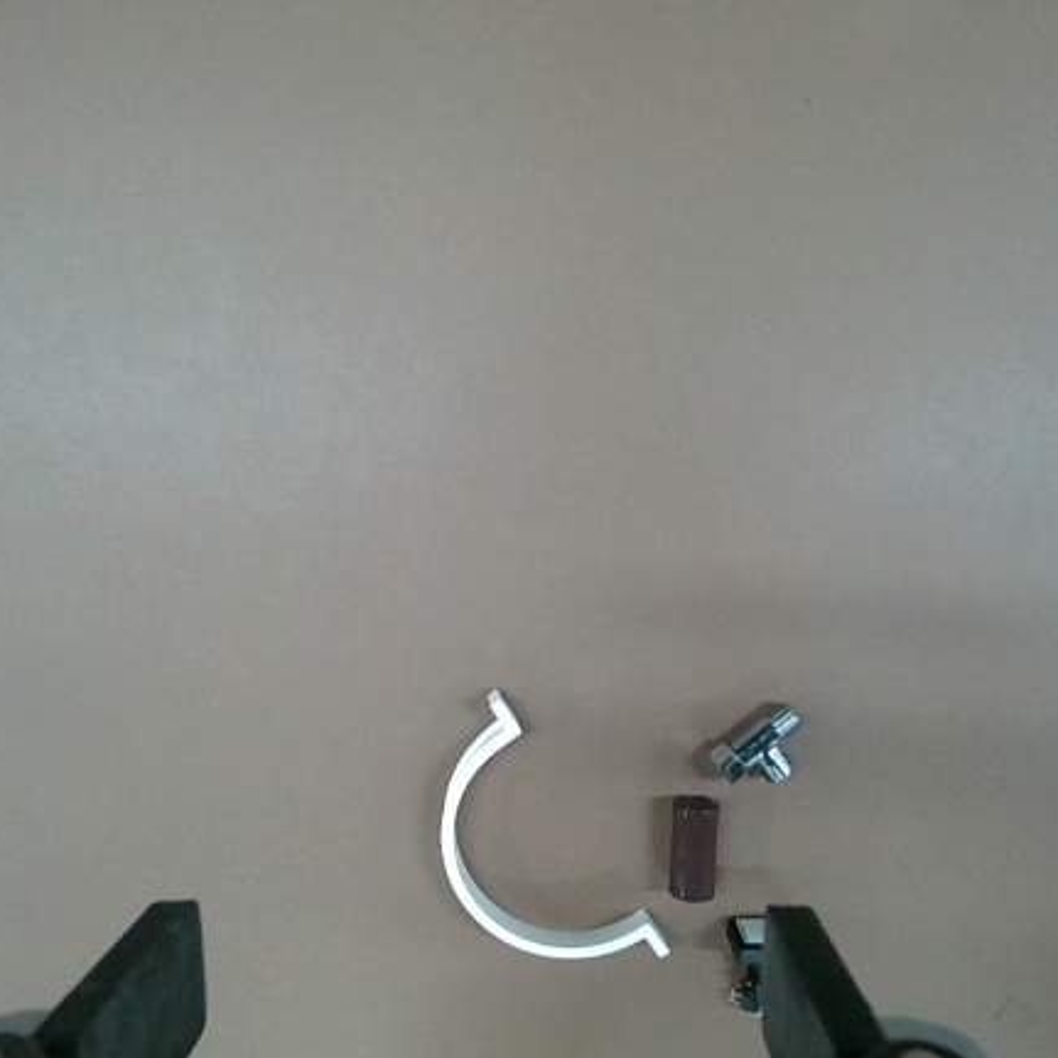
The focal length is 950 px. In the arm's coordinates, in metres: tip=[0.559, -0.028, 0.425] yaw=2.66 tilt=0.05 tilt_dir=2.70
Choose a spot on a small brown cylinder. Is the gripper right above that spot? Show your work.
Small brown cylinder: pixel (695, 816)
Where the gripper would land: (491, 641)
Error right in the image ≈ 0.124 m
Error up in the image ≈ -0.110 m
Image right, in the arm's axes = (cos(yaw), sin(yaw)) = (cos(2.66), sin(2.66)) = (-0.886, 0.463)
Image up, in the arm's axes = (-sin(yaw), cos(yaw)) = (-0.463, -0.886)
Move = error right × image right + error up × image up = 0.124 × (-0.886, 0.463) + (-0.110) × (-0.463, -0.886) = (-0.059, 0.155) m
Target = tip + move = (0.559, -0.028) + (-0.059, 0.155) = (0.500, 0.127) m
Length of the move = √((-0.059)² + 0.155²) = 0.166 m
Lined up (within 0.02 m)? 0.166 ≥ 0.02, so no
